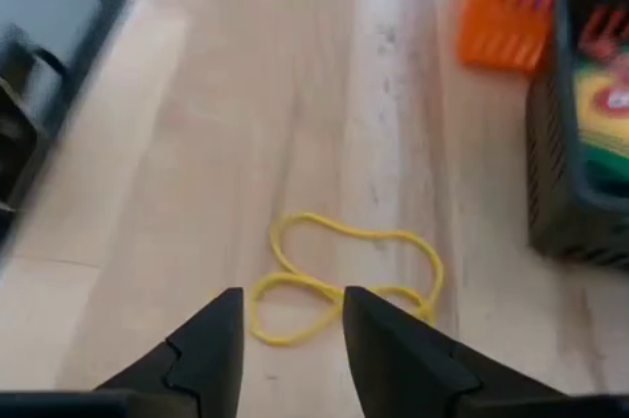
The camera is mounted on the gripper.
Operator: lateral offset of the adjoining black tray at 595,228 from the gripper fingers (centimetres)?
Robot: 9.9 right
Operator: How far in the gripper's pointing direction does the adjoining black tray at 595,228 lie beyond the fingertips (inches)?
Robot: 1.2
